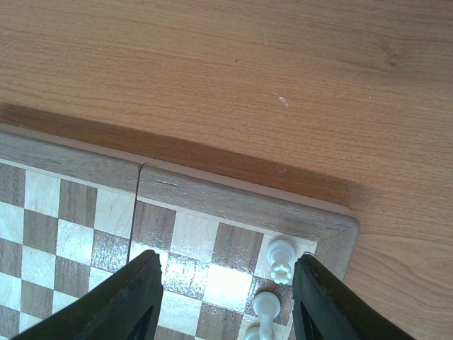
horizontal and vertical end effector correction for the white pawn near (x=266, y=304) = 23 millimeters to the right and 82 millimeters down.
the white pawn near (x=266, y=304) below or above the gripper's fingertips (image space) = Below.
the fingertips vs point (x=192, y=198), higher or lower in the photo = Lower.
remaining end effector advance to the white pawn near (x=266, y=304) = 50 millimeters.
